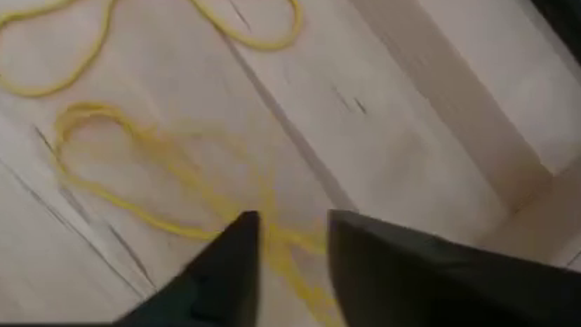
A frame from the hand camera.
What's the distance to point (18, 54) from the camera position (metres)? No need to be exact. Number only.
0.18

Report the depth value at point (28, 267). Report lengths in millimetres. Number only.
169

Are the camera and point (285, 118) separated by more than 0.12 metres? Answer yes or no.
yes

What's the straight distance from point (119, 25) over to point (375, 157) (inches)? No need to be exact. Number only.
5

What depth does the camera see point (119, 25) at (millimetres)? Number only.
187

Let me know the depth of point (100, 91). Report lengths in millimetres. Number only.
182

